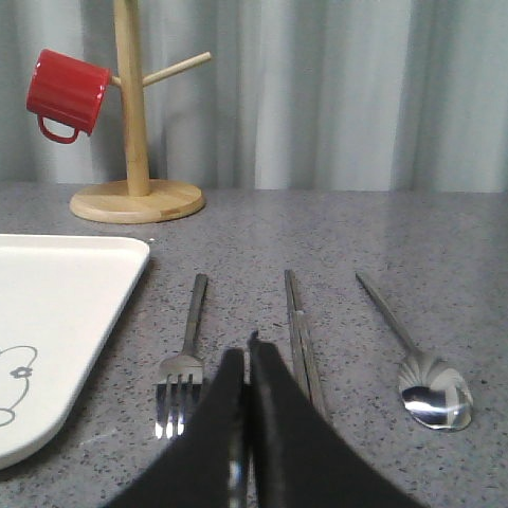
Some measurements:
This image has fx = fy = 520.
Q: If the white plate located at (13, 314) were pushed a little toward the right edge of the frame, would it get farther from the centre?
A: No
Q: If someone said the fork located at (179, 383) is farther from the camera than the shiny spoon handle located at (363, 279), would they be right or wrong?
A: Wrong
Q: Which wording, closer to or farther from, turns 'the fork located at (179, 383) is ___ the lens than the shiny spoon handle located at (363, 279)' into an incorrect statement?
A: Farther from
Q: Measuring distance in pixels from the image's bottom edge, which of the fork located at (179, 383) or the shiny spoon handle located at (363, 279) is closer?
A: The fork
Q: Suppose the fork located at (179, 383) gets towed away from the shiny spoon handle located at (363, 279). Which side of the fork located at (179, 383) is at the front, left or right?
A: Left
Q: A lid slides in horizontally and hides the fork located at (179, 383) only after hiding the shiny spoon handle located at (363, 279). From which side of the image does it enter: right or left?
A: Right
